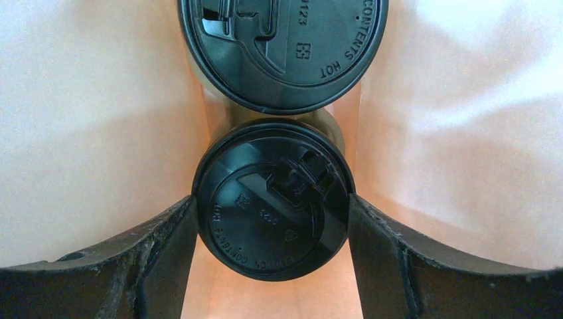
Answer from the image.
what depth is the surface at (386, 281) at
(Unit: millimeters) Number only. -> 94
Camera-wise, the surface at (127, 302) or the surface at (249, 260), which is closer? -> surface at (127, 302)
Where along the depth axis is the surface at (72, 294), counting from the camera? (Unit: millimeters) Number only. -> 54
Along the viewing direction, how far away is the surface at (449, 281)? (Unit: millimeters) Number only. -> 60
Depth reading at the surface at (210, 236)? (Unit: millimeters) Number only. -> 137
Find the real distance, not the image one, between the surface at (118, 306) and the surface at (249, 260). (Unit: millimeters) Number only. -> 76
